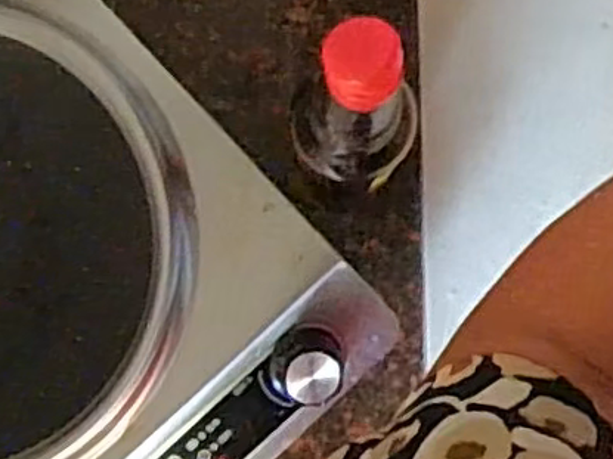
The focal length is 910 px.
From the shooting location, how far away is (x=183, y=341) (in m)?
0.502

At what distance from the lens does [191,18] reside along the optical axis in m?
0.583

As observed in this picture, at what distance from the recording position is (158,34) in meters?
0.569

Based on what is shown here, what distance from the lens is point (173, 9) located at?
58.1 centimetres

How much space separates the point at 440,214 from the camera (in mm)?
585

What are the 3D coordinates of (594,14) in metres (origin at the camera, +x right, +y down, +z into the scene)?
(0.182, -0.137, 0.593)

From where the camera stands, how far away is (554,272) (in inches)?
11.93

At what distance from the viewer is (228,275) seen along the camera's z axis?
50.8cm

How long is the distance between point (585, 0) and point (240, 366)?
0.318 metres

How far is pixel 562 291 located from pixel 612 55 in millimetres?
350

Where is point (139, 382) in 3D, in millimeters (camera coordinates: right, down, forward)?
(-93, 85, 501)

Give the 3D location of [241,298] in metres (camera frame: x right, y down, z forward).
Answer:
(-0.037, 0.039, 0.508)

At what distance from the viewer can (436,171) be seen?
0.584 m

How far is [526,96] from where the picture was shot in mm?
594
